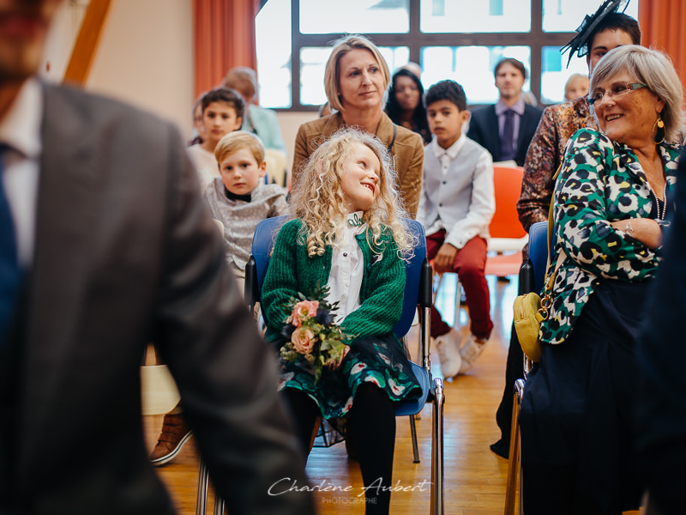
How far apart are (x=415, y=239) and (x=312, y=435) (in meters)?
0.74

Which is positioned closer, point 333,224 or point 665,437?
point 665,437

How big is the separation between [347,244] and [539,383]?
75cm

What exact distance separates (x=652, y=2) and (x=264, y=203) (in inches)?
251

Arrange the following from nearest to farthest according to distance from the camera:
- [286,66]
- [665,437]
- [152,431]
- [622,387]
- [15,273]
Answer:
[15,273], [665,437], [622,387], [152,431], [286,66]

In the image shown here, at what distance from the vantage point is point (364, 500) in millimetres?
2308

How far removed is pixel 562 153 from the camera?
2.60 metres

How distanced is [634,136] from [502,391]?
1.74 meters

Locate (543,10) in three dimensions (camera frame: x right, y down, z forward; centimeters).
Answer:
(229, -282, 795)

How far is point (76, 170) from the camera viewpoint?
2.11 feet

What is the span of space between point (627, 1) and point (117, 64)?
722 cm

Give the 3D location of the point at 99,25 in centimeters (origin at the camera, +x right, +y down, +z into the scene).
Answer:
(-178, -170, 511)

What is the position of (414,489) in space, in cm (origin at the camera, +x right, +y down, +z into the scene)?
(25, 80, 239)

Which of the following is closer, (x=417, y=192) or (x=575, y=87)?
(x=417, y=192)

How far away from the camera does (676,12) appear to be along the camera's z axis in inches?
301

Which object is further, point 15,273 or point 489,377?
point 489,377

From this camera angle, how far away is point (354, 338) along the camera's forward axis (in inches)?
80.4

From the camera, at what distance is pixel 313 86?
27.4 feet

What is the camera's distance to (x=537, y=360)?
1.95 metres

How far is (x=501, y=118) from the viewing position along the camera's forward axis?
17.7 ft

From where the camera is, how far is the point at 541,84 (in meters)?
8.06

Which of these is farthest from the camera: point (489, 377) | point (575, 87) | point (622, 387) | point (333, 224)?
point (575, 87)

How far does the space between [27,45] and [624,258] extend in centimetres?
158
